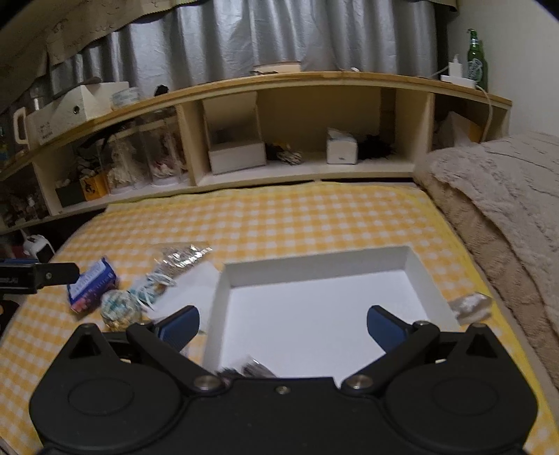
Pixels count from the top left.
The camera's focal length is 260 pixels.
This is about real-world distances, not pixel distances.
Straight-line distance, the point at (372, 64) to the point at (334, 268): 32.4 inches.
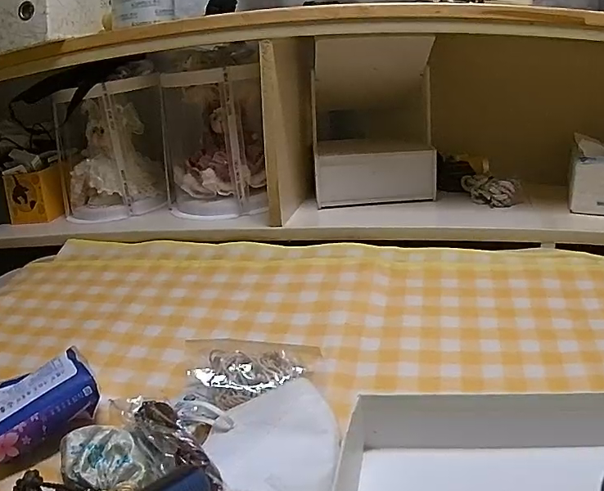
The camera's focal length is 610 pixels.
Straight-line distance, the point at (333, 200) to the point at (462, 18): 12.5 inches.
